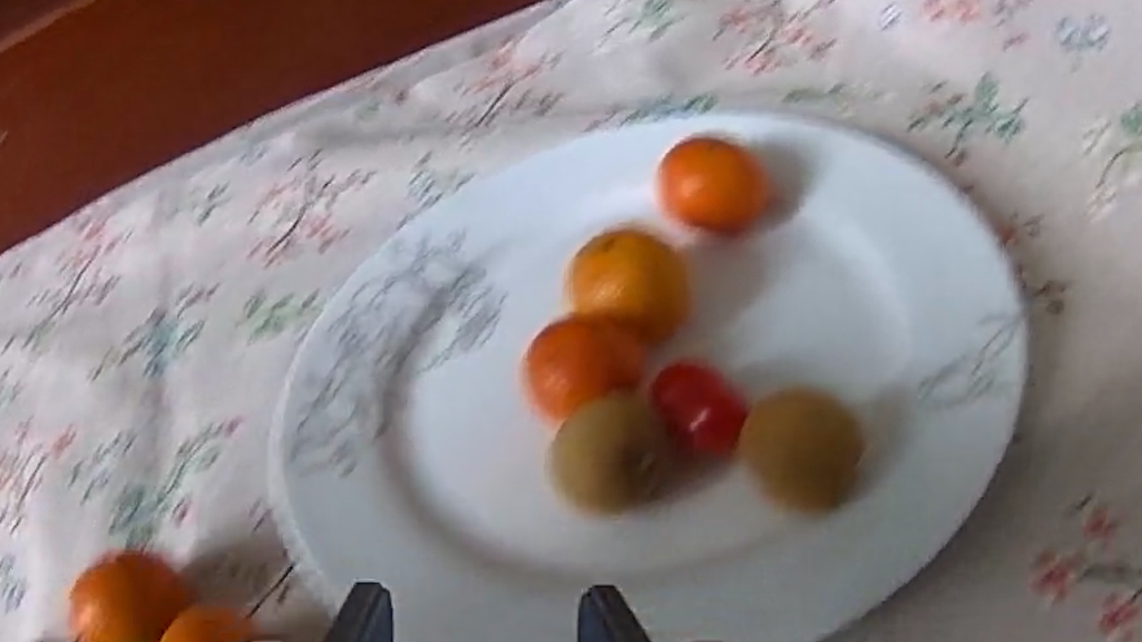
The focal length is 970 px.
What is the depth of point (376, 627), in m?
0.123
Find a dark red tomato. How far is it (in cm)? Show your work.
Position in the image: (699, 407)
Edges: (664, 366), (734, 448)
Span in pixels = √((734 − 664)² + (448 − 366)²) = 108 px
Physical span ≈ 2.6 cm
Depth = focal length × physical span ÷ span in pixels = 970 × 2.6 ÷ 108 = 23.4 cm
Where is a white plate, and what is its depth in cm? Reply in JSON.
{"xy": [873, 290], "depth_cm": 24.5}
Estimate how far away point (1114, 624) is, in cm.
16.5
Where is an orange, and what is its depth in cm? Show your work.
Position in the image: (715, 185)
Edges: (660, 166), (768, 202)
Span in pixels = √((768 − 660)² + (202 − 166)²) = 114 px
Physical span ≈ 3.4 cm
Depth = focal length × physical span ÷ span in pixels = 970 × 3.4 ÷ 114 = 28.9 cm
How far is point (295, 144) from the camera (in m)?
0.399
